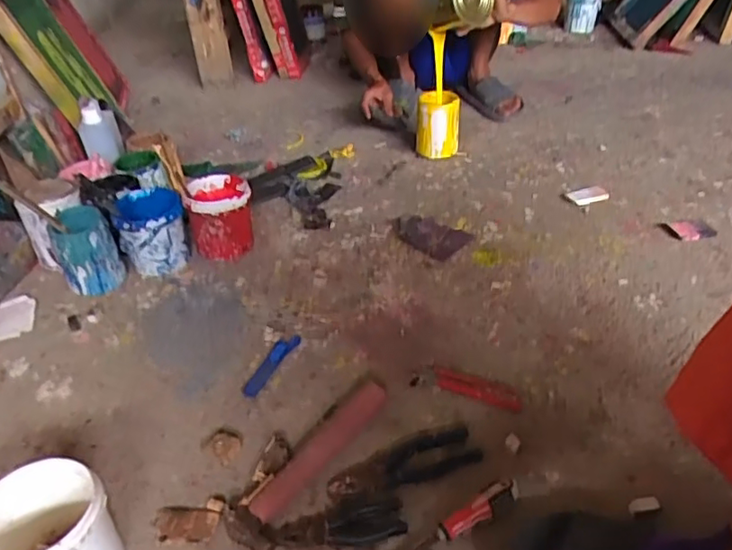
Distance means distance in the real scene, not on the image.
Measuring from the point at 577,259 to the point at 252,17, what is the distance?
1.193 m

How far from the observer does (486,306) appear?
3.107 feet

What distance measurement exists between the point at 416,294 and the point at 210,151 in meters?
0.713

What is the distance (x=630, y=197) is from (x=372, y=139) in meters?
0.568

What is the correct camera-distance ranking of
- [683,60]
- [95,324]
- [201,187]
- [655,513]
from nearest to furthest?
[655,513], [95,324], [201,187], [683,60]

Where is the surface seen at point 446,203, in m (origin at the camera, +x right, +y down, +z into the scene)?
(0.156, -0.139, 1.173)

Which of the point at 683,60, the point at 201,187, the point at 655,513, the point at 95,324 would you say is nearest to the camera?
the point at 655,513

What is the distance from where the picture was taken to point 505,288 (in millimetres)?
984

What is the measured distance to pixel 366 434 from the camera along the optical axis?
790 mm

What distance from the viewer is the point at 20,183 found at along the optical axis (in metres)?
1.224

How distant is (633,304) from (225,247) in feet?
2.294

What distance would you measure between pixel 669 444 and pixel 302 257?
66.3cm

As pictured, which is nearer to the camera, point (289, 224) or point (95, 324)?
point (95, 324)

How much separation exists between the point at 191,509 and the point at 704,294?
2.644 feet

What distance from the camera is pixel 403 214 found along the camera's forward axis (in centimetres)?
119.1

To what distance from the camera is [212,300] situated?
3.405 ft

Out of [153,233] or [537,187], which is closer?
[153,233]

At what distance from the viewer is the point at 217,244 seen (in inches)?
43.16

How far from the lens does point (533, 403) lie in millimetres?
806

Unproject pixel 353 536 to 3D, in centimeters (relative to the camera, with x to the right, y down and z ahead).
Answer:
(-1.4, 29.1, 67.5)

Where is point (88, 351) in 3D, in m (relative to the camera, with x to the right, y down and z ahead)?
(-0.433, 0.119, 0.962)

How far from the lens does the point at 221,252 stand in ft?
3.639

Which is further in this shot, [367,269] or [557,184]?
[557,184]
